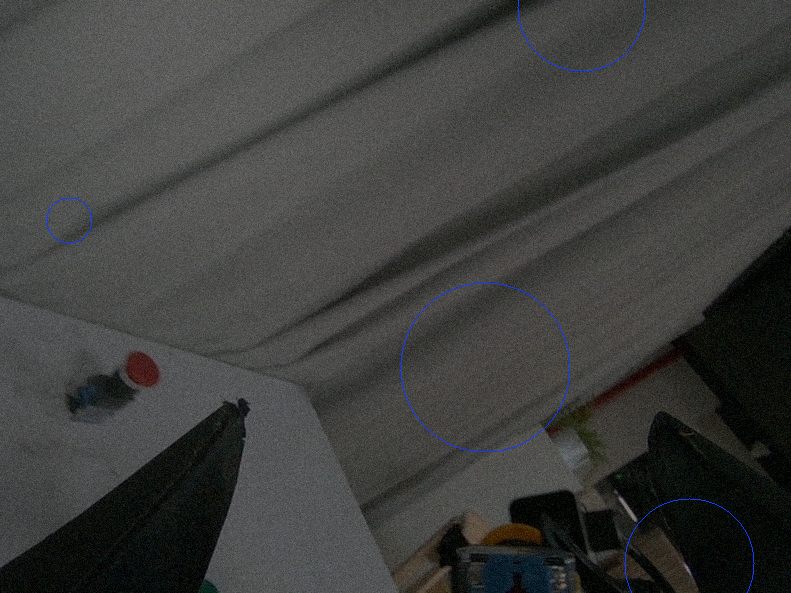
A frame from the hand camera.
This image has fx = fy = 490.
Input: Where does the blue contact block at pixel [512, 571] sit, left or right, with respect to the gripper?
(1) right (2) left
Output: 1
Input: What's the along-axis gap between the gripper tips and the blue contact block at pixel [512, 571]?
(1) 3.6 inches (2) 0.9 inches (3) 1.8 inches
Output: 3
